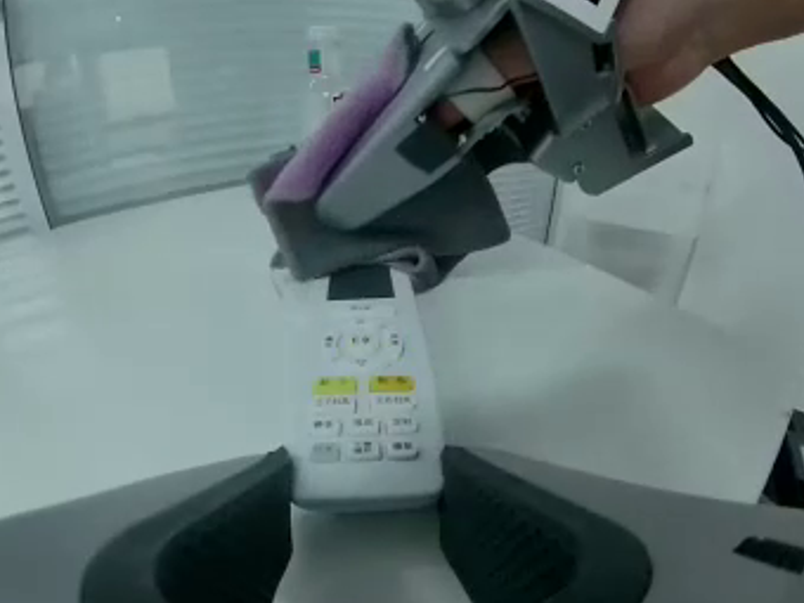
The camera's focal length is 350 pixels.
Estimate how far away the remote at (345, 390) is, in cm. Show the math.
Actual span ~ 4.6 cm
Endpoints: (288, 394), (434, 385)
Apparent span = sqrt((434 - 288)**2 + (394 - 385)**2) = 146 px
Depth = focal length * actual span / apparent span = 350 * 4.6 / 146 = 11.0 cm
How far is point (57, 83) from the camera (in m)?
0.355
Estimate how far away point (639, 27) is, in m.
0.092
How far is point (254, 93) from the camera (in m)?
0.489
